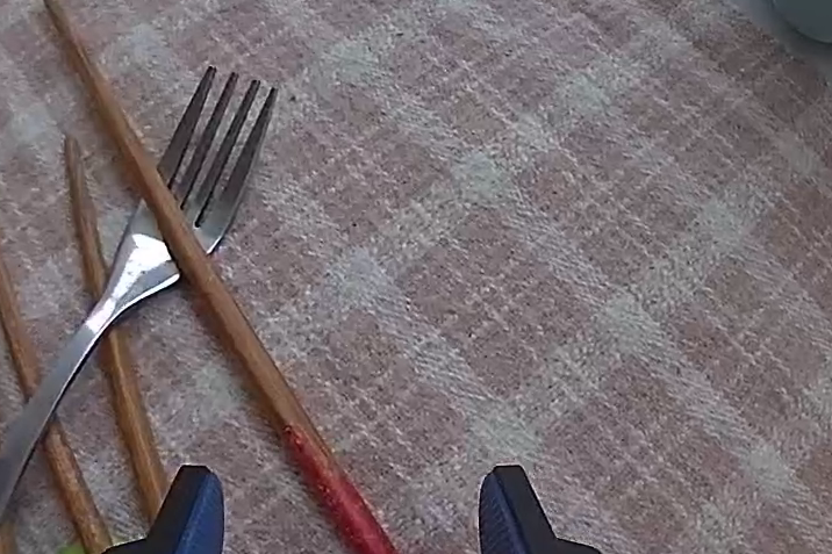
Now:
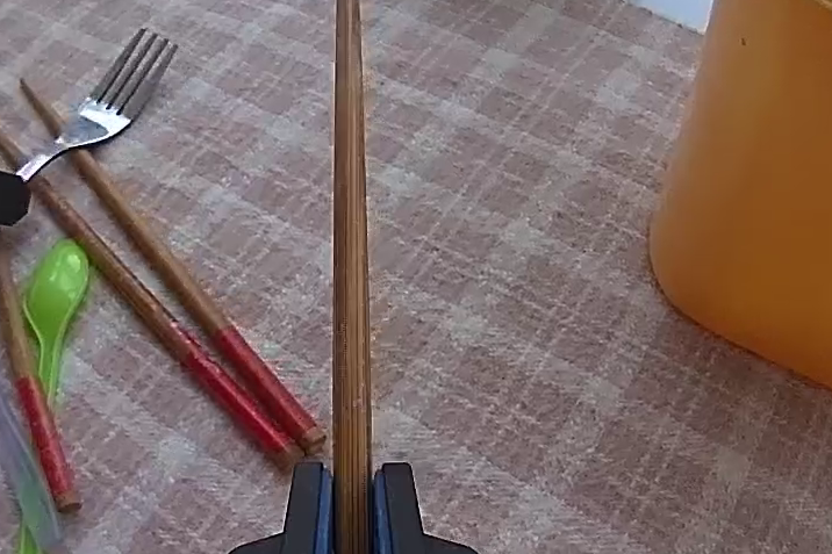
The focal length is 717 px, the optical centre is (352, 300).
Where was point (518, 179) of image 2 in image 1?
out of view
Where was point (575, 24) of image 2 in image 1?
out of view
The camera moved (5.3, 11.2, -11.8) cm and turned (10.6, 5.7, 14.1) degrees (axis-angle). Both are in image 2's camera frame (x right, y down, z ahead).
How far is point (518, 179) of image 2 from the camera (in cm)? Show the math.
In image 1: out of view, so can't triangulate
Depth by eye ≈ 24.5 cm
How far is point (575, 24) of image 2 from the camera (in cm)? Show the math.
In image 1: out of view, so can't triangulate
Depth by eye ≈ 28.5 cm
